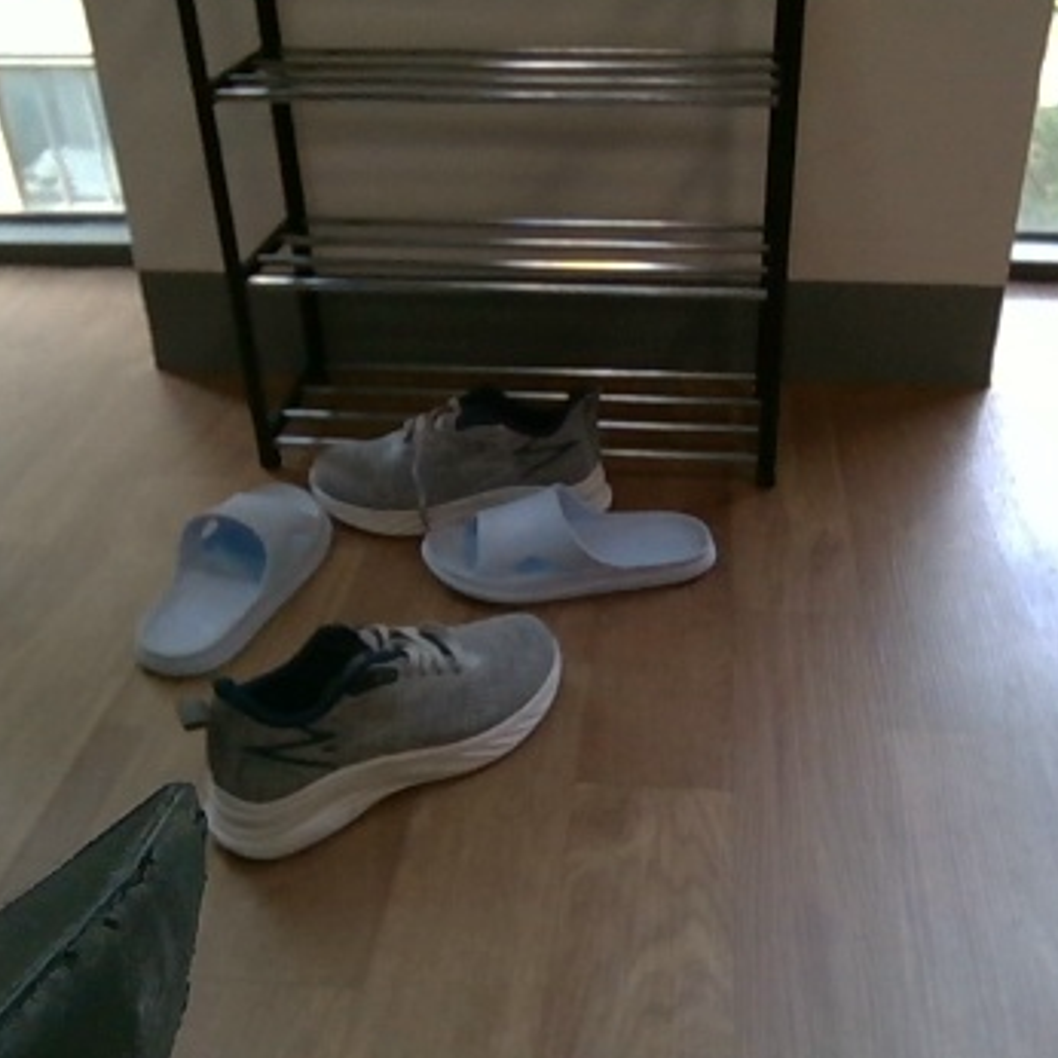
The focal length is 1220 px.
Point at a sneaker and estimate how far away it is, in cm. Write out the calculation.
Position in the image: (377, 710)
Edges: (332, 627), (406, 788)
Size in pixels = √((406 - 332)² + (788 - 627)²) = 177 px
Actual size ≈ 11.7 cm
Distance from the camera = focal length × actual size / size in pixels = 1220 × 11.7 / 177 = 80.6 cm
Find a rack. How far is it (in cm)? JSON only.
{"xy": [668, 411], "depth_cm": 130.0}
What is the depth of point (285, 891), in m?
0.760
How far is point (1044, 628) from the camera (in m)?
0.983
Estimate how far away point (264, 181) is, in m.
1.257
